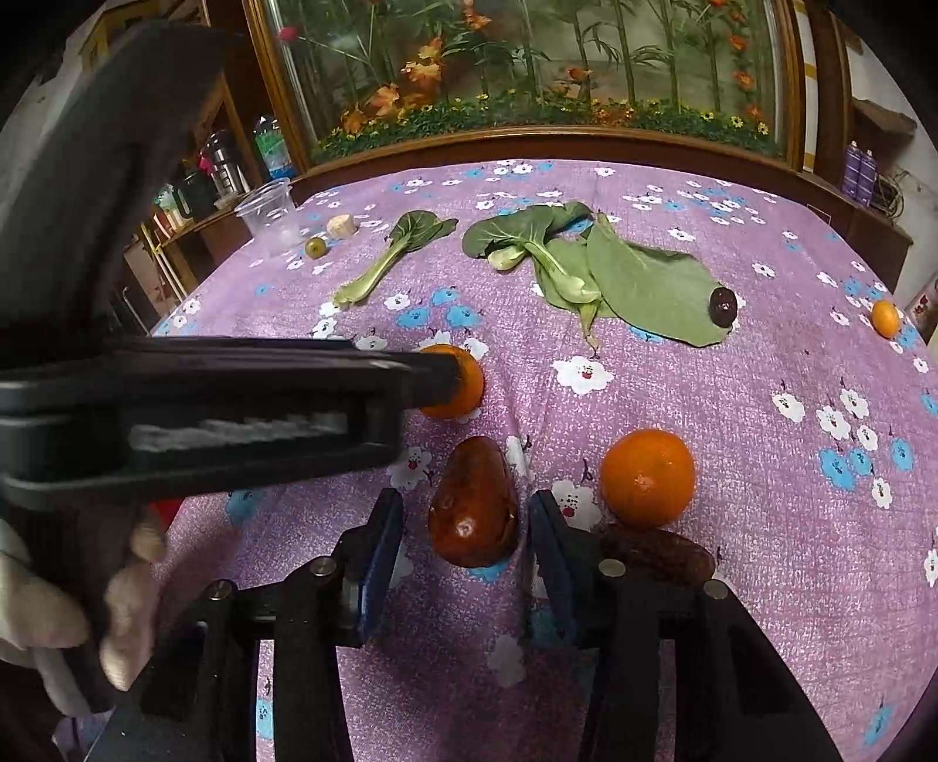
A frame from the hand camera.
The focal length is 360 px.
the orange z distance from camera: 0.100 m
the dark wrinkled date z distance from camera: 0.087 m
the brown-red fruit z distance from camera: 0.104 m
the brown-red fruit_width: 0.027 m
